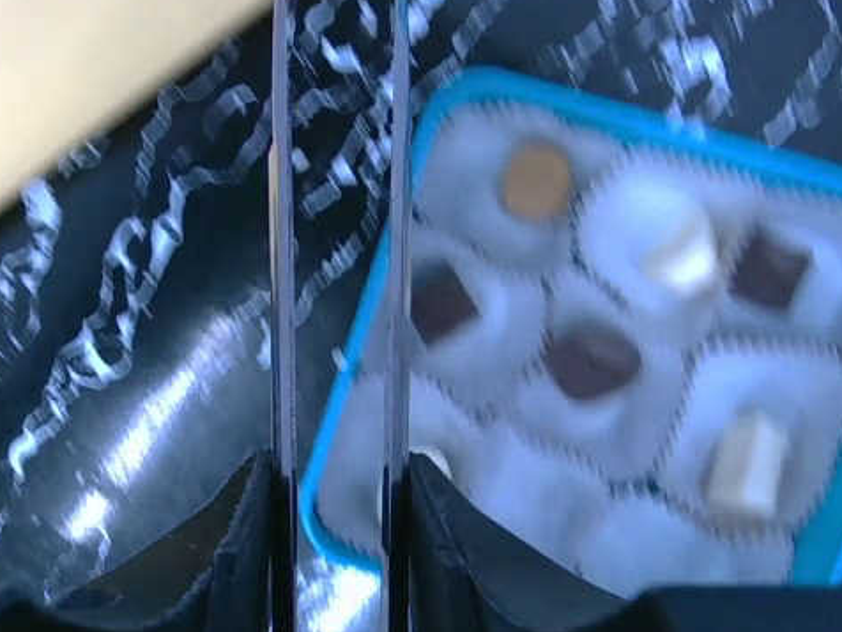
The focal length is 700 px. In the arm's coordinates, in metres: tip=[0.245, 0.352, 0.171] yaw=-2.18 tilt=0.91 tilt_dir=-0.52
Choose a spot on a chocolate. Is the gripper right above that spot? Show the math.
Chocolate: pixel (591, 362)
Going straight down, the gripper lands at: (385, 436)
Error right in the image ≈ 0.081 m
Error up in the image ≈ 0.029 m
Image right, in the arm's axes = (cos(yaw), sin(yaw)) = (cos(-2.18), sin(-2.18)) = (-0.572, -0.820)
Image up, in the arm's axes = (-sin(yaw), cos(yaw)) = (0.820, -0.572)
Move = error right × image right + error up × image up = 0.081 × (-0.572, -0.820) + 0.029 × (0.820, -0.572) = (-0.023, -0.083) m
Goal = tip + move = (0.245, 0.352) + (-0.023, -0.083) = (0.222, 0.269) m
Length of the move = √((-0.023)² + (-0.083)²) = 0.086 m
Lined up (within 0.02 m)? 0.086 ≥ 0.02, so no
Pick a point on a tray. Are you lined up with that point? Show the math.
Tray: pixel (830, 539)
Going straight down, the gripper lands at: (385, 436)
Error right in the image ≈ 0.163 m
Error up in the image ≈ -0.038 m
Image right, in the arm's axes = (cos(yaw), sin(yaw)) = (cos(-2.18), sin(-2.18)) = (-0.572, -0.820)
Image up, in the arm's axes = (-sin(yaw), cos(yaw)) = (0.820, -0.572)
Move = error right × image right + error up × image up = 0.163 × (-0.572, -0.820) + (-0.038) × (0.820, -0.572) = (-0.124, -0.112) m
Goal = tip + move = (0.245, 0.352) + (-0.124, -0.112) = (0.121, 0.240) m
Length of the move = √((-0.124)² + (-0.112)²) = 0.167 m
Lined up (within 0.02 m)? 0.167 ≥ 0.02, so no
